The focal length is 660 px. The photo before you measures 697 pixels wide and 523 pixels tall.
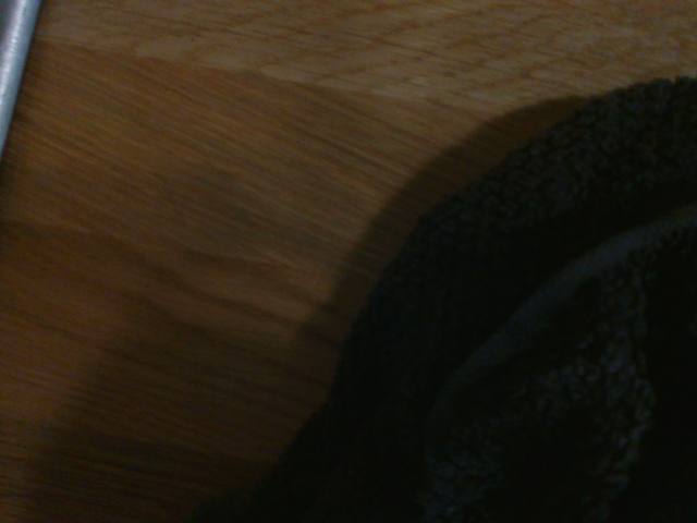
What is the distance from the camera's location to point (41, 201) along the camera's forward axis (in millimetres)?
177

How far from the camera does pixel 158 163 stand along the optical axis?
178 mm

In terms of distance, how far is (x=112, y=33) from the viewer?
0.595 feet

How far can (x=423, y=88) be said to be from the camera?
178 mm

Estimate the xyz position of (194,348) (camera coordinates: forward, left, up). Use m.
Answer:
(0.174, 0.041, -0.024)

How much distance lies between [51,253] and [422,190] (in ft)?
0.326

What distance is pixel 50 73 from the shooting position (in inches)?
7.11

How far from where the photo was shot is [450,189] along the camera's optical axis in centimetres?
17.5

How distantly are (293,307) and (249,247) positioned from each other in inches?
0.78

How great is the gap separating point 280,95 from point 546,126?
2.81 inches

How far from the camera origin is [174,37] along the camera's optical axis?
0.181m

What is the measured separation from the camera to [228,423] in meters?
0.173

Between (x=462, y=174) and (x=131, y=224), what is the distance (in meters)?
0.089

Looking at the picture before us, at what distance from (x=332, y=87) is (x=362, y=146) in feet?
0.059

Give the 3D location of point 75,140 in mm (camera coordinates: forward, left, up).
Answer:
(179, 74, 31)

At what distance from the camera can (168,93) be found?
180 millimetres

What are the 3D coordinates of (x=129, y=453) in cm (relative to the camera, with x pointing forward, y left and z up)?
(17.3, 5.7, -5.1)

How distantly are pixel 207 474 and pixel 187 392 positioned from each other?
0.021 meters
